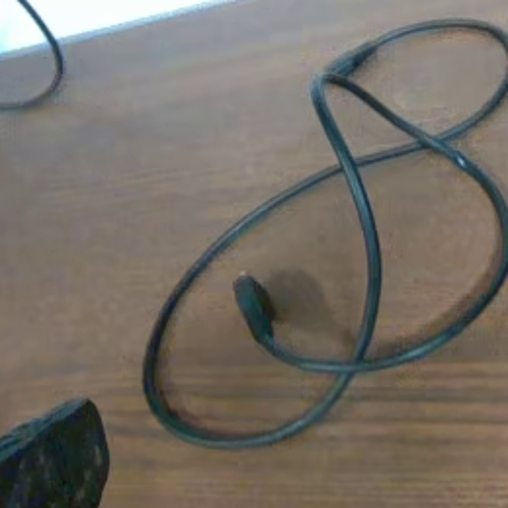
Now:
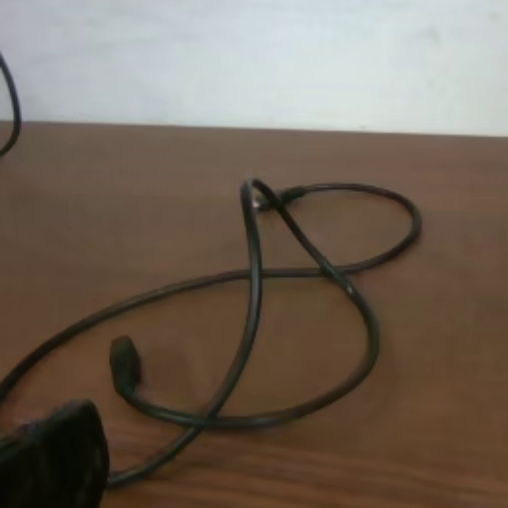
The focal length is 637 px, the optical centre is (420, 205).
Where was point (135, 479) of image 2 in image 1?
[309, 425]
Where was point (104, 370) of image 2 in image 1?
[236, 313]
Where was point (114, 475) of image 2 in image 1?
[287, 425]
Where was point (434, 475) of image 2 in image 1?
out of view
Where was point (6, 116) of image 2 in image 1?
[42, 42]
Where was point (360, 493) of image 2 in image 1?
out of view
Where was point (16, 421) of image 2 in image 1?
[175, 381]
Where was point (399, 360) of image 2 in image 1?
out of view
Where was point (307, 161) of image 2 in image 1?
[366, 5]
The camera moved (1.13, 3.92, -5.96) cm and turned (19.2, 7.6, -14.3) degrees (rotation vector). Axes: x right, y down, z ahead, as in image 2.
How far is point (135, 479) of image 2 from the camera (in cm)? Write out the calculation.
In image 1: (309, 425)
Lens distortion: small
Corrected for the turn = (309, 425) rotated by (-19.2, -7.6, 14.3) degrees = (93, 663)
Parallax in y = 663 − 479 = 184 px
Pixels from centre = 663 − 205 = 458 px
Depth = (focal length × move down − pixels from centre × move ahead) / parallax = (637 × 3.92 − 458 × (-5.96)) / 184 = (2497.04 − (-2729.68)) / 184 = 5226.72 / 184 = 28.4 cm
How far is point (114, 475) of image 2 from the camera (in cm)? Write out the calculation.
In image 1: (287, 425)
Lens distortion: small
Corrected for the turn = (287, 425) rotated by (-19.2, -7.6, 14.3) degrees = (65, 658)
Parallax in y = 658 − 475 = 183 px
Pixels from centre = 658 − 205 = 453 px
Depth = (focal length × move down − pixels from centre × move ahead) / parallax = (637 × 3.92 − 453 × (-5.96)) / 183 = (2497.04 − (-2699.88)) / 183 = 5196.92 / 183 = 28.4 cm
